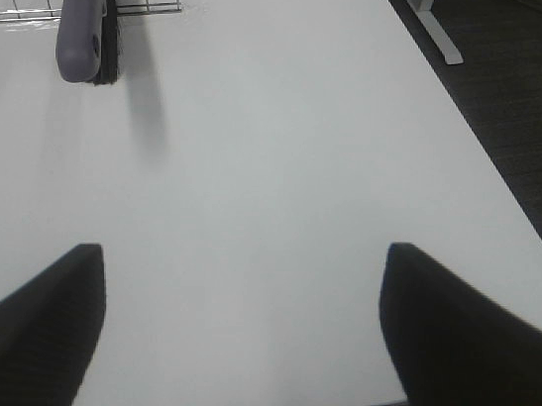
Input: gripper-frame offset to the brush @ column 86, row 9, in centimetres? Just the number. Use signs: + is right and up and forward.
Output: [-10.9, 3.9, 27.9]
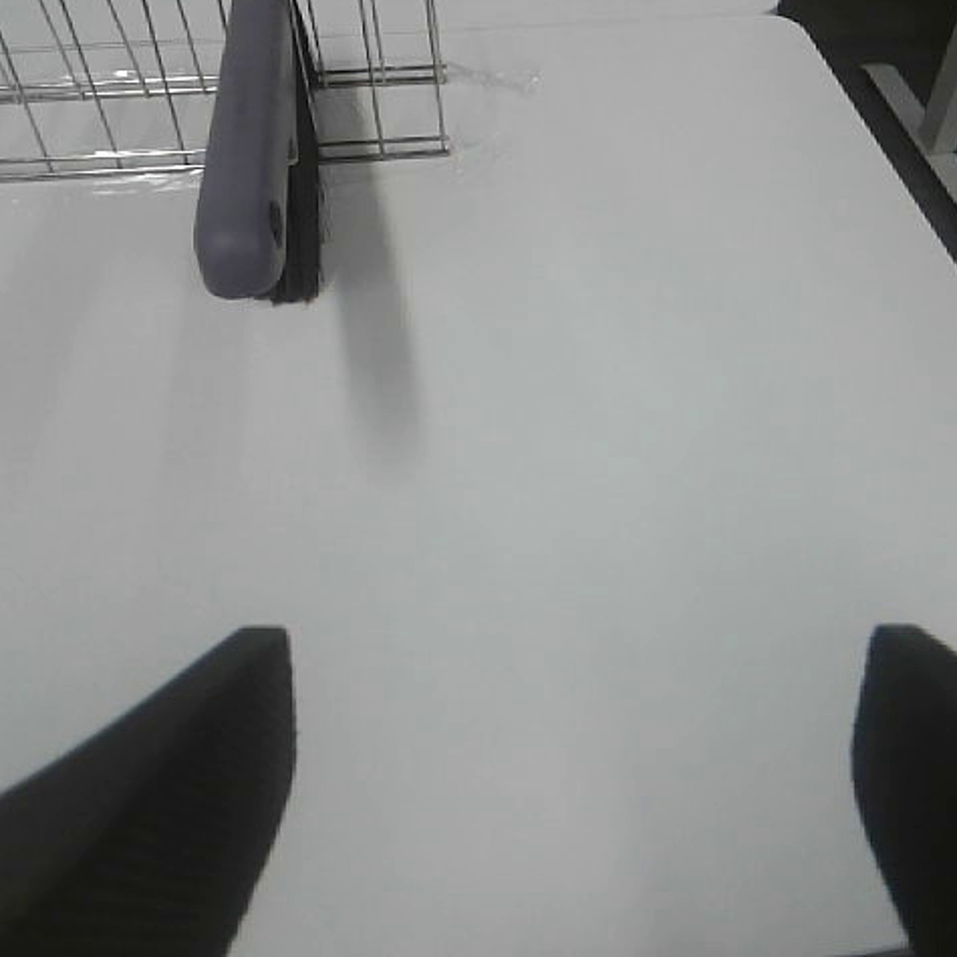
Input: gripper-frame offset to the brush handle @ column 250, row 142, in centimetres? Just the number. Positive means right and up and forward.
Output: [-11.2, 4.1, 28.4]
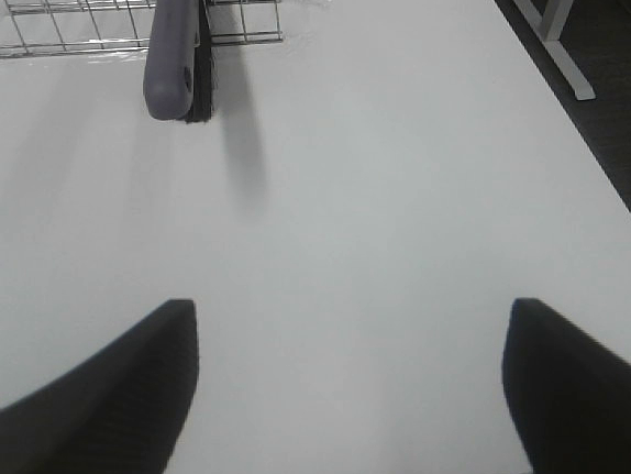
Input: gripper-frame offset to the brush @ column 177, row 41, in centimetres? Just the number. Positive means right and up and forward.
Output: [-10.9, 3.8, 27.8]
